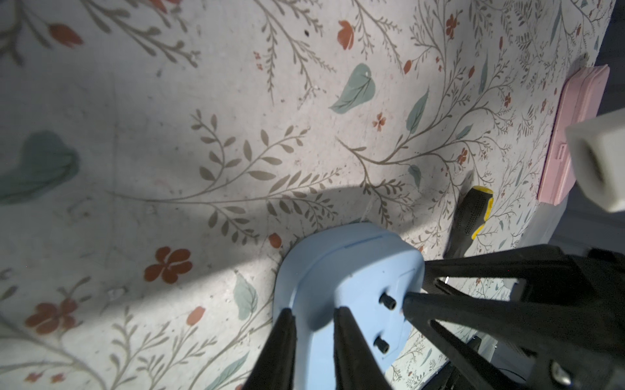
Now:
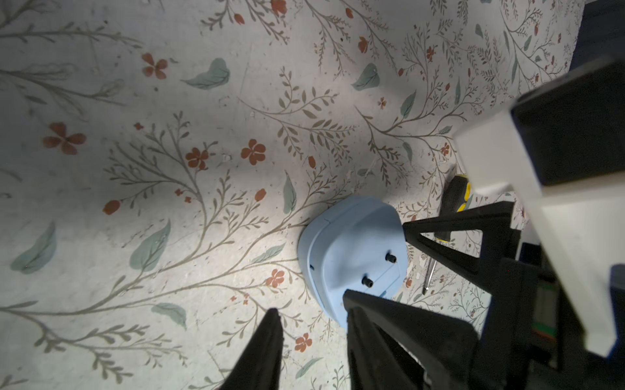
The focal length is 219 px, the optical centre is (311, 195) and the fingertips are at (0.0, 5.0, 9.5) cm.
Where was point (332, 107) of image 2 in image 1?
[300, 153]
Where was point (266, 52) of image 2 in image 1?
[154, 92]
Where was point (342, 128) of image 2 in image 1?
[320, 177]
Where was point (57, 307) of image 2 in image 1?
out of view
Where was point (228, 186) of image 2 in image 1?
[133, 328]
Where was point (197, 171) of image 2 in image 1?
[62, 334]
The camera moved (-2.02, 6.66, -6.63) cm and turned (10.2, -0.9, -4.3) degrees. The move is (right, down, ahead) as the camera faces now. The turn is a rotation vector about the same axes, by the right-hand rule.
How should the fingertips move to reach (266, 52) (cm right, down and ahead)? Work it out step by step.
In image 1: (154, 92)
Lens distortion: small
With the camera's turn undone = (154, 92) rotated by (-10.2, 0.9, 4.3) degrees = (175, 127)
Parallax in x = 175 - 266 = -91 px
Pixels from centre = 175 - 311 = -136 px
Depth = (focal length × move right - pixels from centre × move ahead) / parallax = (219 × (-2.02) - (-136) × (-6.63)) / (-91) = (-442.38 - 901.68) / (-91) = -1344.06 / (-91) = 14.8 cm
Right of the camera ≈ -3.0 cm
Down from the camera ≈ -9.1 cm
From the fingertips = (right, down, depth) - fingertips = (-3.0, -9.1, 14.8) - (0.0, 5.0, 9.5) = (-3.0, -14.1, 5.3) cm
If I closed now, would that point be between the fingertips? no
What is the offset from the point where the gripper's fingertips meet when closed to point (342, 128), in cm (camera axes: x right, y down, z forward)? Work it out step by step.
In image 1: (320, 177)
Lens distortion: small
With the camera's turn undone = (320, 177) rotated by (-10.2, 0.9, 4.3) degrees = (323, 217)
Parallax in y = 217 - 128 = 89 px
Pixels from centre = 217 - 195 = 22 px
Depth = (focal length × move down - pixels from centre × move ahead) / parallax = (219 × 6.66 - 22 × (-6.63)) / 89 = (1458.54 - (-145.86)) / 89 = 1604.4 / 89 = 18.0 cm
Right of the camera ≈ 2.6 cm
Down from the camera ≈ -5.2 cm
From the fingertips = (right, down, depth) - fingertips = (2.6, -5.2, 18.0) - (0.0, 5.0, 9.5) = (2.6, -10.2, 8.5) cm
If I closed now, would that point be between the fingertips? no
